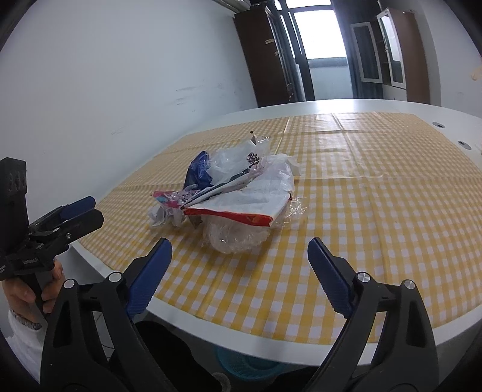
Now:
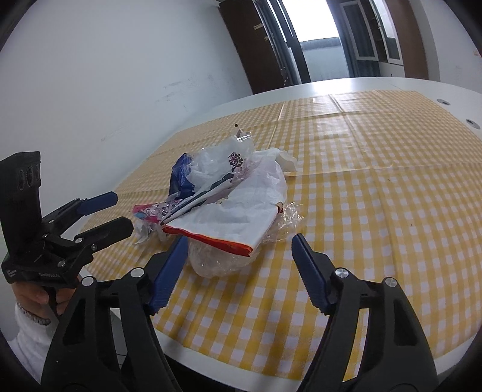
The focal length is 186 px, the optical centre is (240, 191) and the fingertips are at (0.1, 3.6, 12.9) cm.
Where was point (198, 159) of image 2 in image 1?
[217, 157]
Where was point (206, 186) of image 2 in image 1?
[224, 179]
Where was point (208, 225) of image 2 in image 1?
[230, 206]
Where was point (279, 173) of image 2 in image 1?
[289, 171]
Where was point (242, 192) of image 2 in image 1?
[259, 183]
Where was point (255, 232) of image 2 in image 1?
[273, 209]
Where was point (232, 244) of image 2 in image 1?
[255, 216]
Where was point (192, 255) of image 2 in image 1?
[214, 232]
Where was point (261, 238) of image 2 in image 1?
[276, 215]
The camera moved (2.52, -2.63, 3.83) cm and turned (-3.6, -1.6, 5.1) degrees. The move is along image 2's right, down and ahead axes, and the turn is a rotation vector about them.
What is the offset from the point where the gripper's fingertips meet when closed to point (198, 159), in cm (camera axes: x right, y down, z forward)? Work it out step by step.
Same point in image 1: (217, 157)
Lens distortion: small
Without the rotation = (217, 157) rotated by (3.6, 1.6, -5.1) degrees = (219, 147)
Parallax in x = 219 - 198 = 21 px
Pixels from centre = 219 - 240 = -21 px
Depth = (focal length * move right - pixels from centre * move ahead) / parallax = (186 * 2.52 - (-21) * 3.83) / 21 = (468.72 - (-80.43)) / 21 = 549.15 / 21 = 26.1 cm
Right of the camera: about -6.0 cm
Down from the camera: about -4.7 cm
Offset = (right, down, depth) - fingertips = (-6.0, -4.7, 26.1) - (0.1, 3.6, 12.9) = (-6.1, -8.3, 13.2) cm
Would closing now pinch that exact spot? no
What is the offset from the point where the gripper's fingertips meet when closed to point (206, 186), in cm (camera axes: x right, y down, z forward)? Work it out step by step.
Same point in image 1: (224, 179)
Lens distortion: small
Without the rotation = (224, 179) rotated by (3.6, 1.6, -5.1) degrees = (228, 169)
Parallax in x = 228 - 206 = 22 px
Pixels from centre = 228 - 240 = -12 px
Depth = (focal length * move right - pixels from centre * move ahead) / parallax = (186 * 2.52 - (-12) * 3.83) / 22 = (468.72 - (-45.96)) / 22 = 514.68 / 22 = 23.4 cm
Right of the camera = (x - centre x) * depth / focal length = (206 - 240) * 23.4 / 186 = -4.3 cm
Down from the camera = (y - centre y) * depth / focal length = (186 - 191) * 23.4 / 186 = -0.6 cm
Offset = (right, down, depth) - fingertips = (-4.3, -0.6, 23.4) - (0.1, 3.6, 12.9) = (-4.4, -4.2, 10.5) cm
Would closing now pinch that exact spot? no
